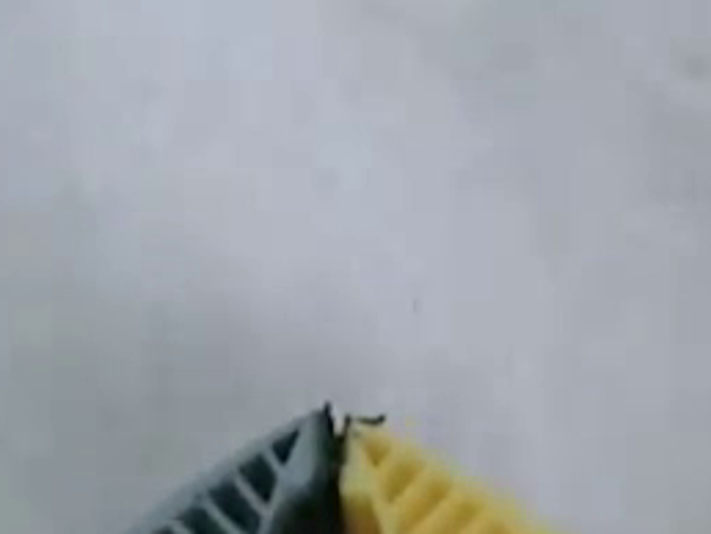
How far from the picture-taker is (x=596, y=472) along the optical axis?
171 mm

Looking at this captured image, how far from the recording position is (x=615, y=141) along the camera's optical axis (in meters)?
0.184

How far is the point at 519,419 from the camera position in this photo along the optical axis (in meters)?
0.176

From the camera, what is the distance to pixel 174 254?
7.62 inches

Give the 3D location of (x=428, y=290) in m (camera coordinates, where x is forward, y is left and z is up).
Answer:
(0.183, -0.011, -0.003)

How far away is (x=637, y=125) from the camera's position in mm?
184

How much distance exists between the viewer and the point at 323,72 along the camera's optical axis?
0.647 feet

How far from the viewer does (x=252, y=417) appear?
0.601 ft

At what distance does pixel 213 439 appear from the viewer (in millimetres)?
183

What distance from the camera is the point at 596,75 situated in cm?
18.7

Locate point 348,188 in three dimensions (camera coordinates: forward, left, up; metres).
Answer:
(0.190, 0.001, 0.012)

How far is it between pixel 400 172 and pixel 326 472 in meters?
0.075

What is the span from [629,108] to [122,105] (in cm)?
8.2

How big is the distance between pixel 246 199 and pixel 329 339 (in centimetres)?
2.6

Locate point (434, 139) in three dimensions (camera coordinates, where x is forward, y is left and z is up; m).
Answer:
(0.189, -0.012, 0.020)

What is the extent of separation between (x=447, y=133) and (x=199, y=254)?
4.2cm

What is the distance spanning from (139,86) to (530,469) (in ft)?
0.291
